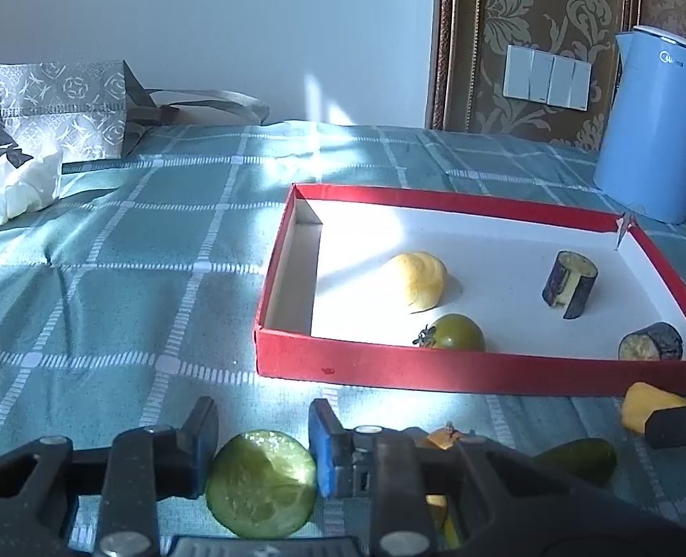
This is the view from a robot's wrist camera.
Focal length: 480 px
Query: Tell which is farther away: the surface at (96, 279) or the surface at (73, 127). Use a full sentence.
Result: Comparing how far the surface at (96, 279) and the surface at (73, 127) are from the camera, the farther is the surface at (73, 127).
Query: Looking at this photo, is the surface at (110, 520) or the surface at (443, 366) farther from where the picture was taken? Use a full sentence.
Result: Of the two, the surface at (110, 520) and the surface at (443, 366), the farther is the surface at (443, 366).
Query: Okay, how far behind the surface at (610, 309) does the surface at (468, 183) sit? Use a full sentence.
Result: The range offset of the surface at (468, 183) beyond the surface at (610, 309) is 18.1 cm.
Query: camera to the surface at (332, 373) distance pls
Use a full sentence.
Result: From where the picture was taken, the surface at (332, 373) is about 24.4 cm away.
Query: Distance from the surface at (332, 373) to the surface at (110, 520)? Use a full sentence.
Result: Between the surface at (110, 520) and the surface at (332, 373), the distance is 18.7 cm.
